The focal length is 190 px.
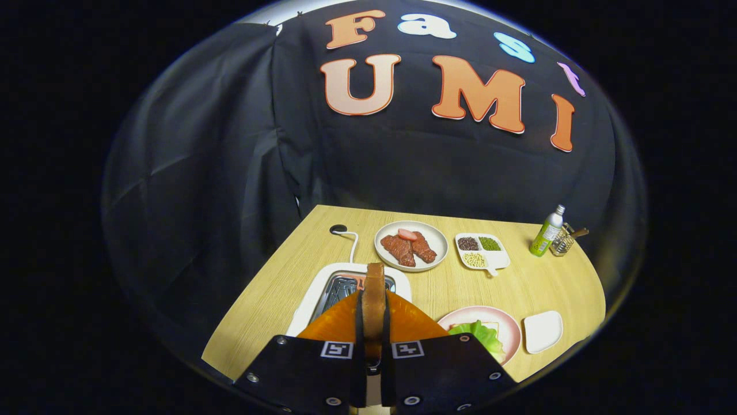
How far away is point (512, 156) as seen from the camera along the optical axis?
53.1 centimetres

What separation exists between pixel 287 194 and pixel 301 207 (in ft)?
0.388

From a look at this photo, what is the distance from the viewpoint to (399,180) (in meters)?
0.729

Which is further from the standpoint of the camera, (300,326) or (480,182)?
(480,182)

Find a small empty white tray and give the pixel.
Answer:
[542,331]

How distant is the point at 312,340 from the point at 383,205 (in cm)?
76.3

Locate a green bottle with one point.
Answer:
(547, 231)

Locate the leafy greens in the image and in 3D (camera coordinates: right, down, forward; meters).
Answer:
(481, 335), at (0.187, 0.239, 0.221)

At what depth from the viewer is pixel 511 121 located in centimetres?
45.1

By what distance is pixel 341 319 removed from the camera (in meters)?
0.094

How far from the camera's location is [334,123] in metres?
0.655

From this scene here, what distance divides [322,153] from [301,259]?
21.44 inches

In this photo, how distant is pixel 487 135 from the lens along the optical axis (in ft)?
1.704

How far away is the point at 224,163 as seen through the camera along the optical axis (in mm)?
510

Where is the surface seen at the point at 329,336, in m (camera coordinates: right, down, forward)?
(-0.022, 0.070, 0.074)

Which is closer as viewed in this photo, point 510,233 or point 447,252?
point 447,252

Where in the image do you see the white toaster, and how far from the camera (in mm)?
(318, 291), 195 mm

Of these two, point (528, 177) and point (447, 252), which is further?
point (528, 177)

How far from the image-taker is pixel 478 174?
24.28 inches

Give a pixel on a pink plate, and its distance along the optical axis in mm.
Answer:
(506, 322), 246 mm

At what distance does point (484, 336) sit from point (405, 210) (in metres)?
0.643

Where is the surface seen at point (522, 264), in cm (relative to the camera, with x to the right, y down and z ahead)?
(43.6, 16.4, 40.5)
